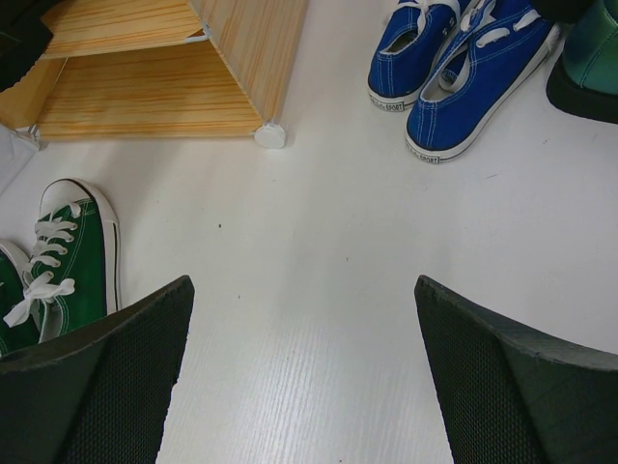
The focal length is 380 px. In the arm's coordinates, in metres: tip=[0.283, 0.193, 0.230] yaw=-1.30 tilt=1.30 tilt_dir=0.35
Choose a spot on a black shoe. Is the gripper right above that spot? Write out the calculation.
Black shoe: pixel (24, 36)
Where the gripper would land: (372, 350)
Offset right in the picture ≈ -0.297 m
Offset up in the picture ≈ 0.289 m
Picture right, in the arm's axes = (cos(yaw), sin(yaw)) = (cos(-1.30), sin(-1.30)) = (0.267, -0.964)
Picture up, in the arm's axes = (-sin(yaw), cos(yaw)) = (0.964, 0.267)
Move = offset right × picture right + offset up × picture up = -0.297 × (0.267, -0.964) + 0.289 × (0.964, 0.267) = (0.199, 0.363) m
Goal = tip + move = (0.283, 0.193) + (0.199, 0.363) = (0.482, 0.556) m
Distance to move = √(0.199² + 0.363²) = 0.414 m
Lined up (within 0.02 m)? 0.414 ≥ 0.02, so no
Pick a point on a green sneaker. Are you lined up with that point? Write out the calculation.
Green sneaker: pixel (71, 270)
Where the gripper would land: (372, 350)
Offset right in the picture ≈ -0.310 m
Offset up in the picture ≈ 0.089 m
Picture right, in the arm's axes = (cos(yaw), sin(yaw)) = (cos(-1.30), sin(-1.30)) = (0.267, -0.964)
Picture up, in the arm's axes = (-sin(yaw), cos(yaw)) = (0.964, 0.267)
Move = offset right × picture right + offset up × picture up = -0.310 × (0.267, -0.964) + 0.089 × (0.964, 0.267) = (0.003, 0.323) m
Goal = tip + move = (0.283, 0.193) + (0.003, 0.323) = (0.286, 0.516) m
Distance to move = √(0.003² + 0.323²) = 0.323 m
Lined up (within 0.02 m)? 0.323 ≥ 0.02, so no
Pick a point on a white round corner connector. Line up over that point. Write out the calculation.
White round corner connector: pixel (271, 135)
Where the gripper would land: (372, 350)
Offset right in the picture ≈ -0.093 m
Offset up in the picture ≈ 0.238 m
Picture right, in the arm's axes = (cos(yaw), sin(yaw)) = (cos(-1.30), sin(-1.30)) = (0.267, -0.964)
Picture up, in the arm's axes = (-sin(yaw), cos(yaw)) = (0.964, 0.267)
Move = offset right × picture right + offset up × picture up = -0.093 × (0.267, -0.964) + 0.238 × (0.964, 0.267) = (0.205, 0.153) m
Goal = tip + move = (0.283, 0.193) + (0.205, 0.153) = (0.488, 0.346) m
Distance to move = √(0.205² + 0.153²) = 0.256 m
Lined up before the move (within 0.02 m)? 0.256 ≥ 0.02, so no
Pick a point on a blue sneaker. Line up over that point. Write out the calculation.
Blue sneaker: pixel (503, 41)
Where the gripper would land: (372, 350)
Offset right in the picture ≈ 0.157 m
Offset up in the picture ≈ 0.278 m
Picture right, in the arm's axes = (cos(yaw), sin(yaw)) = (cos(-1.30), sin(-1.30)) = (0.267, -0.964)
Picture up, in the arm's axes = (-sin(yaw), cos(yaw)) = (0.964, 0.267)
Move = offset right × picture right + offset up × picture up = 0.157 × (0.267, -0.964) + 0.278 × (0.964, 0.267) = (0.310, -0.077) m
Goal = tip + move = (0.283, 0.193) + (0.310, -0.077) = (0.593, 0.116) m
Distance to move = √(0.310² + (-0.077)²) = 0.319 m
Lined up before the move (within 0.02 m)? 0.319 ≥ 0.02, so no
